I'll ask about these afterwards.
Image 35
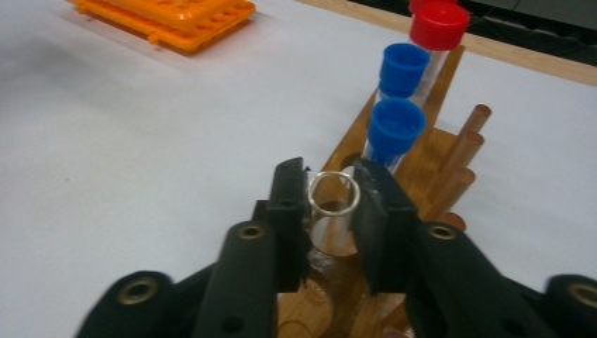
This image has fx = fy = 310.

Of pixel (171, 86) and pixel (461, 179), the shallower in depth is pixel (461, 179).
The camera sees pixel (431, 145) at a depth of 0.236 m.
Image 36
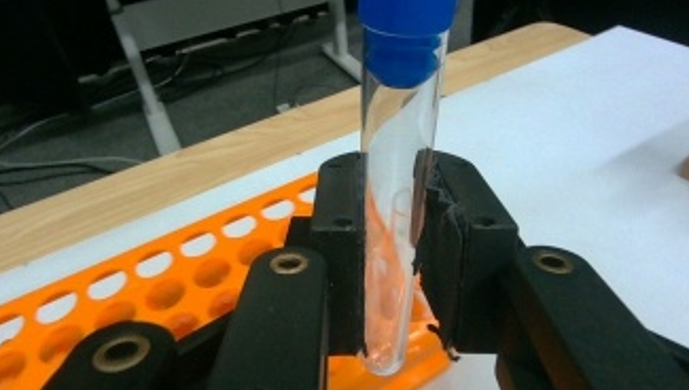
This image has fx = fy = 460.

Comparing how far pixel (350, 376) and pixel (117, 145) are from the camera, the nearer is pixel (350, 376).
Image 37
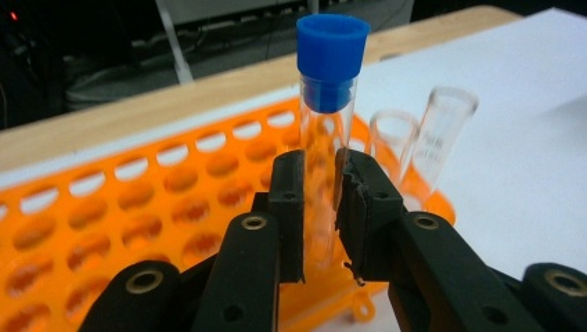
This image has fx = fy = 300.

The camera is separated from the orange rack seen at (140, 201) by 0.150 m.
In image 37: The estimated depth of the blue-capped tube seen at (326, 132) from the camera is 0.069 m.
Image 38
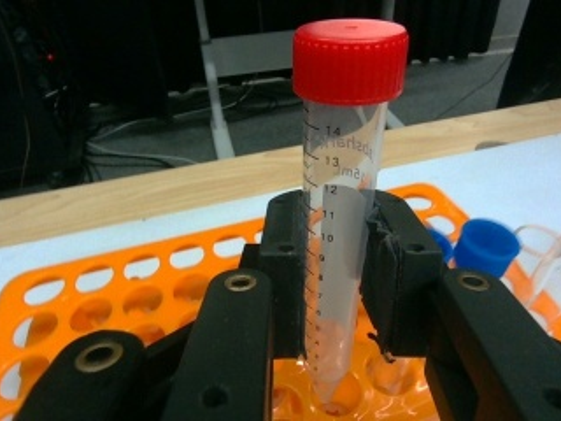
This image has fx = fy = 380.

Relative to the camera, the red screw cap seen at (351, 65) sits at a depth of 0.056 m.
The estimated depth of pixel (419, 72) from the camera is 2.150 m.
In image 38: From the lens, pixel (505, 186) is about 0.309 m away.
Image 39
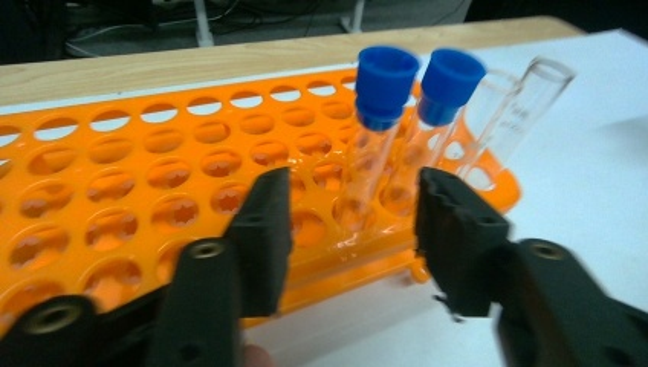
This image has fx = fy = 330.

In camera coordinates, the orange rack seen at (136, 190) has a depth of 0.137 m.
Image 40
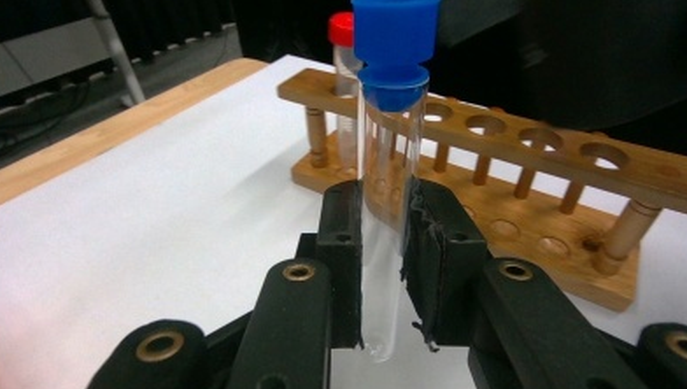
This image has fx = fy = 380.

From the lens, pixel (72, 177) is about 0.334 m away.
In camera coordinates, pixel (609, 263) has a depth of 0.211 m.
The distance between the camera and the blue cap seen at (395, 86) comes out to 0.064 m.
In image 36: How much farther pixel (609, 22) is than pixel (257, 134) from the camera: 0.685 m.
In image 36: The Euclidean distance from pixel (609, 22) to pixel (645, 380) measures 1.315 m.
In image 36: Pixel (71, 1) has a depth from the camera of 1.680 m.
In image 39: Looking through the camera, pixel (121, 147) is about 0.154 m away.
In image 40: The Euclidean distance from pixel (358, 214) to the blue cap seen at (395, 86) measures 0.031 m.
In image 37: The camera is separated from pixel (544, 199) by 0.196 m.
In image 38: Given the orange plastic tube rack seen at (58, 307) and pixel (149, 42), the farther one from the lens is pixel (149, 42).
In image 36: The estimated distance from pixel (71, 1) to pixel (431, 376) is 1.980 m.
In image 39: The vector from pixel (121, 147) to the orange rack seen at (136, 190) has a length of 0.031 m.
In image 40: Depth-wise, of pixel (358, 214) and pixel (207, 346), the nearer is pixel (207, 346).
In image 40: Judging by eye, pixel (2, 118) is 1.678 m from the camera.
